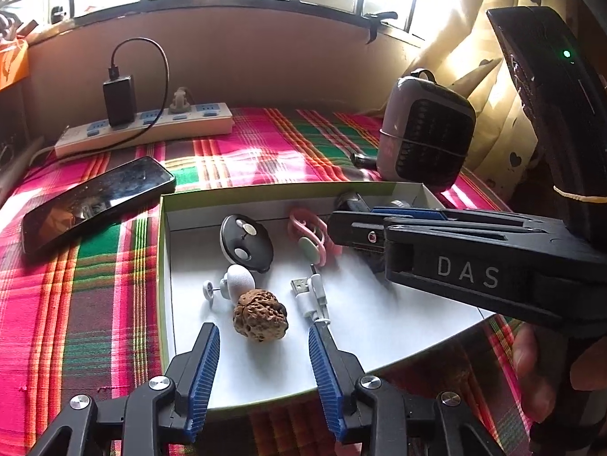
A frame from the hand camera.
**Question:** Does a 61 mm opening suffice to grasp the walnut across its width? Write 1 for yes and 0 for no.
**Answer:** 1

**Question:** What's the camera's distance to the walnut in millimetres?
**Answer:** About 135 mm.

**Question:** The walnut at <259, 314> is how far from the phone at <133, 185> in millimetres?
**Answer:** I'd say 184 mm.

